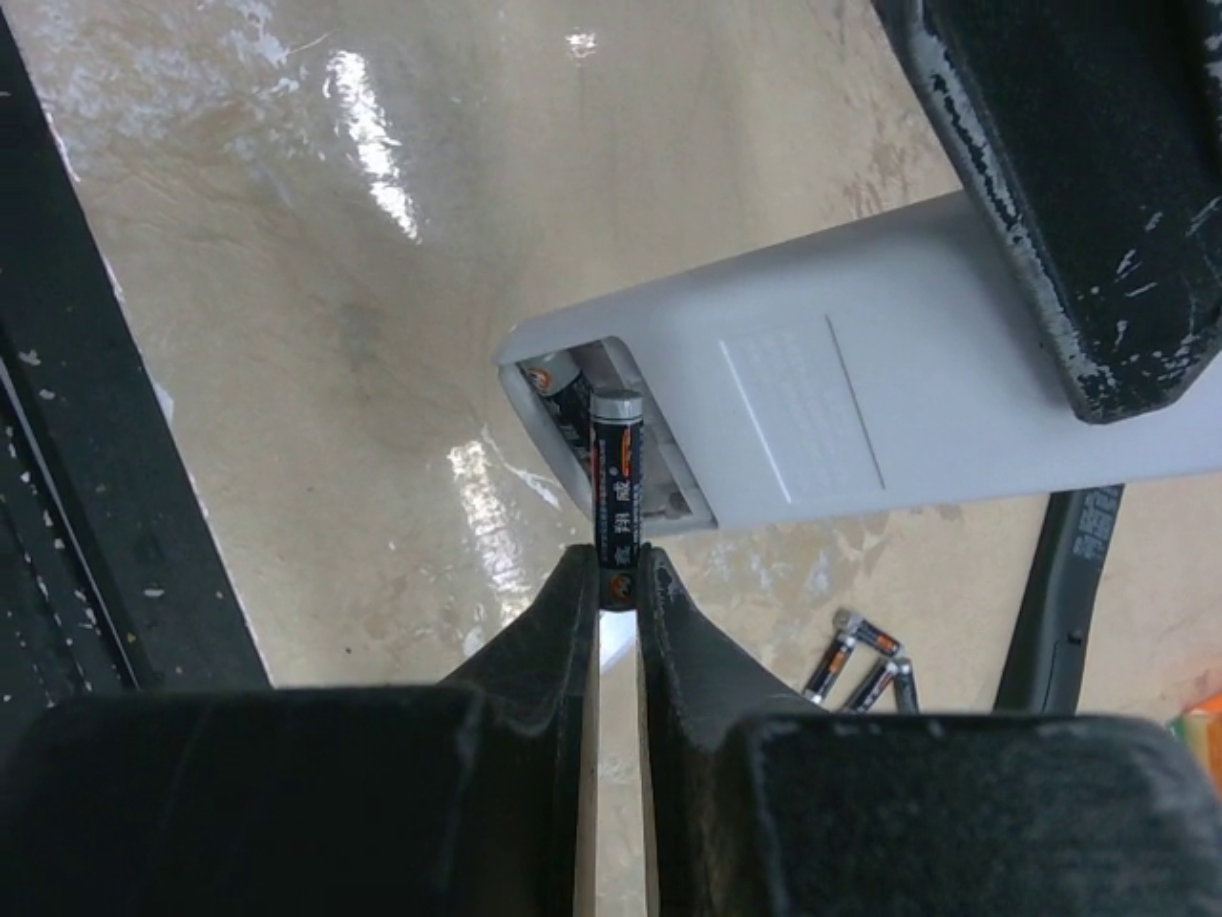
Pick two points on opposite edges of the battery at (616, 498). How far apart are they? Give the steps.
True size ≈ 4.0 cm
Opposite edges: (616, 390), (616, 610)
Size in pixels = 610 − 390 = 220 px
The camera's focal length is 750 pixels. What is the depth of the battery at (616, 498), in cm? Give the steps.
Distance = focal length × true size ÷ size in pixels = 750 × 4.0 ÷ 220 = 13.6 cm
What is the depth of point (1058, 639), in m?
0.413
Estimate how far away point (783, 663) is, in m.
0.362
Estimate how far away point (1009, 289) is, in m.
0.105
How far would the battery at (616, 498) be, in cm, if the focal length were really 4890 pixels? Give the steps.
Distance = focal length × true size ÷ size in pixels = 4890 × 4.0 ÷ 220 = 88.9 cm
